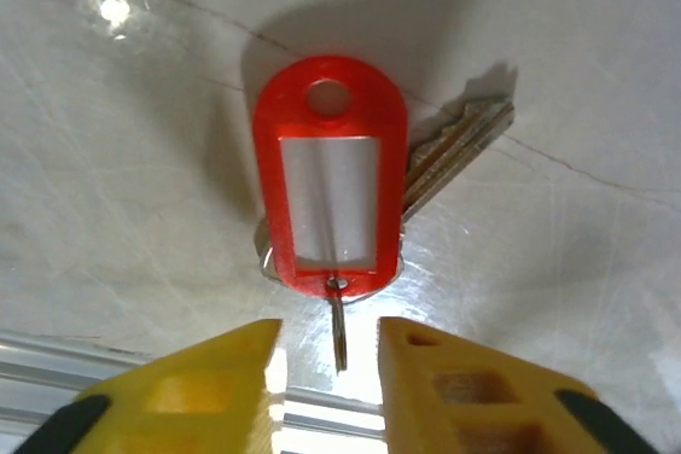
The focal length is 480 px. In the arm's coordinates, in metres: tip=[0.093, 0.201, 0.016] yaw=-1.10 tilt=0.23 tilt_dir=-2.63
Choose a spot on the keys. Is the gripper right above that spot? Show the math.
Keys: at (329, 182)
Going straight down, the gripper lands at: (328, 302)
Gap right in the picture ~ 0.000 m
Gap up in the picture ~ 0.038 m
Picture right, in the arm's axes = (cos(yaw), sin(yaw)) = (cos(-1.10), sin(-1.10)) = (0.454, -0.891)
Picture up, in the arm's axes = (-sin(yaw), cos(yaw)) = (0.891, 0.454)
Move = gap right * picture right + gap up * picture up = 0.000 * (0.454, -0.891) + 0.038 * (0.891, 0.454) = (0.034, 0.017) m
New position = tip + move = (0.093, 0.201) + (0.034, 0.017) = (0.127, 0.218) m
Distance to move = sqrt(0.034**2 + 0.017**2) = 0.038 m
Lined up (within 0.02 m)? 0.038 >= 0.02, so no
